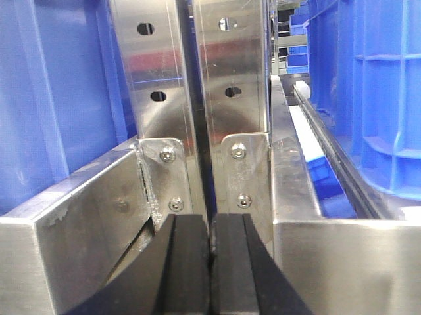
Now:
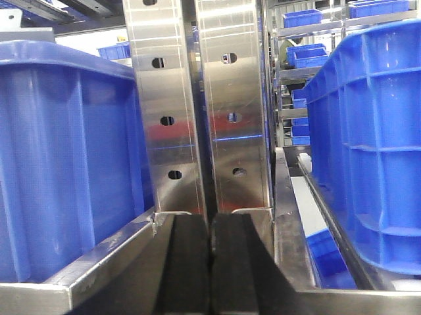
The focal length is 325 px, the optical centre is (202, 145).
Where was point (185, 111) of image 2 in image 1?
[167, 15]
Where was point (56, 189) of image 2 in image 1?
[11, 110]
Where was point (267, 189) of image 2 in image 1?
[264, 112]
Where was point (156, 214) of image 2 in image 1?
[139, 141]
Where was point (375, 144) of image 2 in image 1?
[399, 50]
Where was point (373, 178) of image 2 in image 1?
[391, 93]
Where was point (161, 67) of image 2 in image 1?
out of view
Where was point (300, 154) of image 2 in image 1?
[297, 82]
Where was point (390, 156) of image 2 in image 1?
[416, 65]
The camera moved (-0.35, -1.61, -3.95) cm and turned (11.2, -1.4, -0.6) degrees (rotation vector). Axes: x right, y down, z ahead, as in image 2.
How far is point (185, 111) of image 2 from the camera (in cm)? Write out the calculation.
Match in image 1: (167, 15)
Lens distortion: small
With the camera's turn undone = (167, 15) rotated by (-11.2, 1.4, 0.6) degrees = (178, 84)
Disparity in y = 84 - 111 = -27 px
Pixels from centre = 84 - 145 = -61 px
Depth = (focal length · move down - pixels from centre · move ahead) / disparity = (325 · (-1.61) - (-61) · (-3.95)) / (-27) = (-523.25 - 240.95) / (-27) = -764.2 / (-27) = 28.3 cm
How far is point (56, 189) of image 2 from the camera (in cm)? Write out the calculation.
Match in image 1: (11, 110)
Lens distortion: small
With the camera's turn undone = (11, 110) rotated by (-11.2, 1.4, 0.6) degrees = (22, 172)
Disparity in x = 22 - 56 = -34 px
Pixels from centre = 22 - 202 = -180 px
Depth = (focal length · move right - pixels from centre · move ahead) / disparity = (325 · (-0.35) - (-180) · (-3.95)) / (-34) = (-113.75 - 711) / (-34) = -824.75 / (-34) = 24.3 cm
